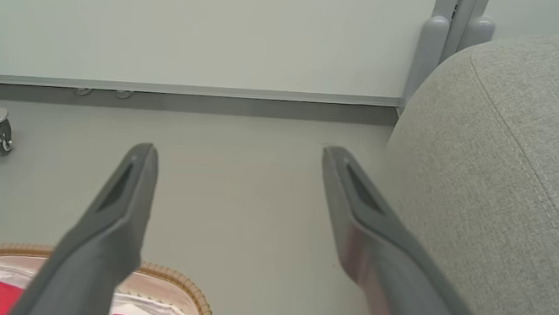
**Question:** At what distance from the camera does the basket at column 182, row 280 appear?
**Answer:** 399 millimetres.

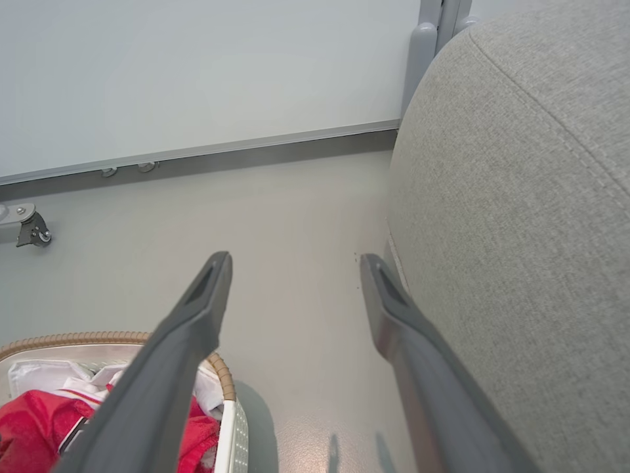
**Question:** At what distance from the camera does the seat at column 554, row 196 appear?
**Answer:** 163 millimetres.

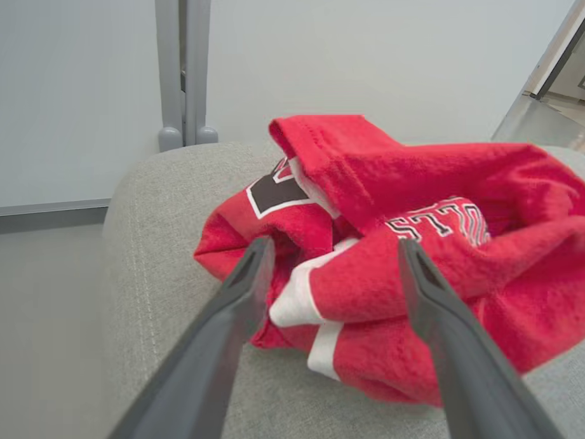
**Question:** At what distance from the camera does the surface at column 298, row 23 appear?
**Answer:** 564 millimetres.

